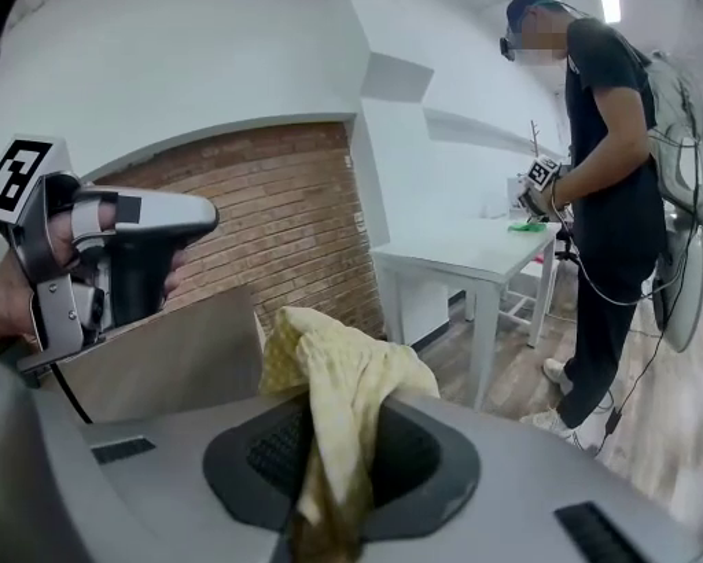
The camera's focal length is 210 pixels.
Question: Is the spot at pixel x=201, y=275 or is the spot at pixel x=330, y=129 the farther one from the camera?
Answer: It would be the spot at pixel x=330, y=129.

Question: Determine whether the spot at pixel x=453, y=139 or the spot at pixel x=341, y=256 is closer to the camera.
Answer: The spot at pixel x=341, y=256 is nearer.

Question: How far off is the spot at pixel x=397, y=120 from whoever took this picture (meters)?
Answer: 0.865m.

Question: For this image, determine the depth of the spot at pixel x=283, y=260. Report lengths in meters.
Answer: 0.951m from the camera.

